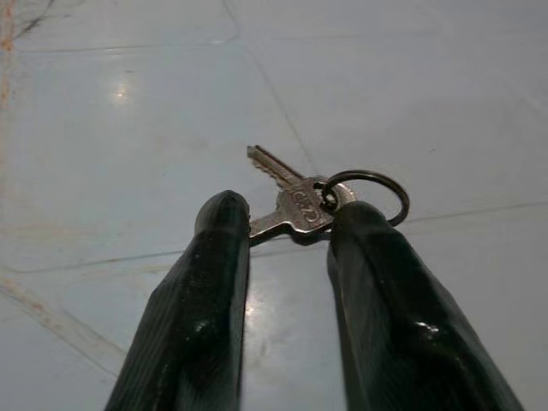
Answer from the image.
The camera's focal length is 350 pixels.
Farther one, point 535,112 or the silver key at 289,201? That would be point 535,112.
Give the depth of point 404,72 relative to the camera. 0.175 meters.
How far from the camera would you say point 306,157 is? Depth: 0.135 meters.
